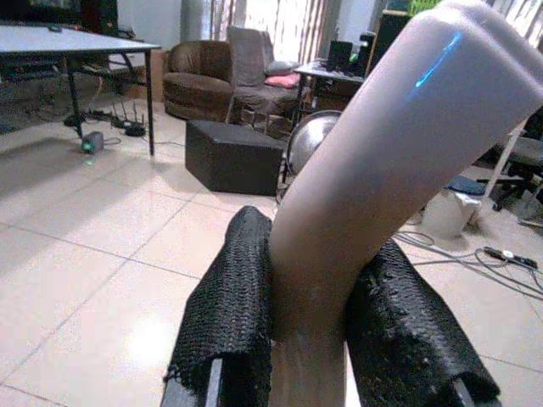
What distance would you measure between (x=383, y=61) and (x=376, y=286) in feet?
0.149

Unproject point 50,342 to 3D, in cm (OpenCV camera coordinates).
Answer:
(-58.3, 37.6, 89.8)

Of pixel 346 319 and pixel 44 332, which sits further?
pixel 44 332

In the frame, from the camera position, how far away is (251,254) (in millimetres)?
72

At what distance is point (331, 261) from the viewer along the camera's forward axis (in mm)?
67

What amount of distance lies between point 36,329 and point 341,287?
44.35 inches

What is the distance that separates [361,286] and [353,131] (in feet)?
0.100

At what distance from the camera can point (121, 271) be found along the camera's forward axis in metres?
1.157

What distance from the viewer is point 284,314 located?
7.6 cm

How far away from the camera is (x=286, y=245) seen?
71 millimetres

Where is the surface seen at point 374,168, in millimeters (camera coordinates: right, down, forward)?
(18, -6, 61)

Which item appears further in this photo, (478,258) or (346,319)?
(478,258)

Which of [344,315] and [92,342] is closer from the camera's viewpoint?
[344,315]

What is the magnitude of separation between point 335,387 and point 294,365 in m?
0.014

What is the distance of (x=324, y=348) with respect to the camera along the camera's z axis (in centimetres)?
7.6

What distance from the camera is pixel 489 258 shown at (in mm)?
1571

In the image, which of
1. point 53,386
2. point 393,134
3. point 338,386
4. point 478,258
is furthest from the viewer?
point 478,258

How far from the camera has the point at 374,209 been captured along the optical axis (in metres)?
0.063

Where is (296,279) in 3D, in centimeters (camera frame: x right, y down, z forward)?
(0.5, 1.7, 7.2)

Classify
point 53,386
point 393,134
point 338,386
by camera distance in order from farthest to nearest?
1. point 53,386
2. point 338,386
3. point 393,134

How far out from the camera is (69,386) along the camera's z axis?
815mm

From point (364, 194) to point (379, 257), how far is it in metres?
0.017

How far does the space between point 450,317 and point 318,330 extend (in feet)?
0.086
